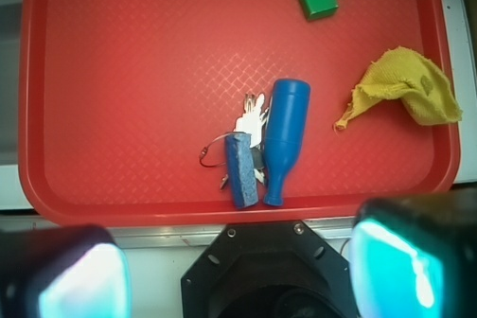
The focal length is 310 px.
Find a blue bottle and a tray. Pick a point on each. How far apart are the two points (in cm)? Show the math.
Blue bottle: at (290, 100), depth ≈ 28.9 cm
Tray: at (159, 16), depth ≈ 31.7 cm
Offset in the image plane ≈ 15.7 cm
Depth offset = 31.7 - 28.9 = 2.8 cm
Total distance = √(offset in the image plane² + depth offset²) = √(15.7² + 2.8²) = 15.9 cm
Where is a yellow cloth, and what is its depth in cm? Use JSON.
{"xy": [403, 75], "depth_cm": 28.9}
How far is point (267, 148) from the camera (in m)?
0.29
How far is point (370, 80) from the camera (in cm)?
30.3
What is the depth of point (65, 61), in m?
0.31
